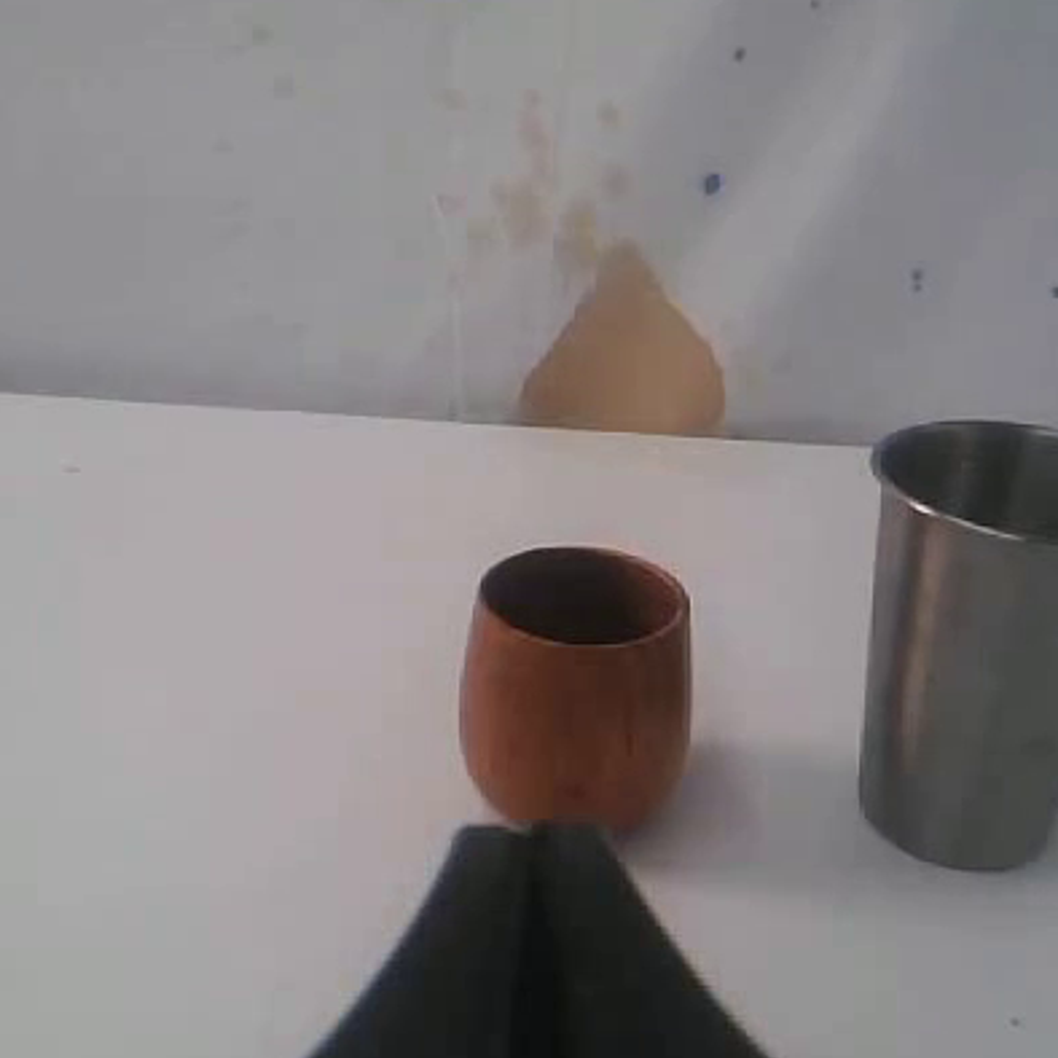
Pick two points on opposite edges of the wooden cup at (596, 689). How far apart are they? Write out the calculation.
Physical size ≈ 6.9 cm
Edge pixels: (464, 676), (691, 699)
Size in pixels = √((691 - 464)² + (699 - 676)²) = 228 px
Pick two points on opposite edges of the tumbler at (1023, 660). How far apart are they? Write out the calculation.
Physical size ≈ 13.4 cm
Edge pixels: (1015, 867), (1033, 425)
Size in pixels = √((1033 - 1015)² + (867 - 425)²) = 442 px
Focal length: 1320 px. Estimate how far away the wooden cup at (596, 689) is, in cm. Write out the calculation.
Depth = focal length × physical size / size in pixels = 1320 × 6.9 / 228 = 39.9 cm
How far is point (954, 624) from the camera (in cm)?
36.0
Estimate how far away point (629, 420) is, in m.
0.717
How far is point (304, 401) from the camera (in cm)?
72.5
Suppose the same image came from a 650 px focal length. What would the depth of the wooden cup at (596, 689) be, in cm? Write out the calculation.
Depth = focal length × physical size / size in pixels = 650 × 6.9 / 228 = 19.7 cm
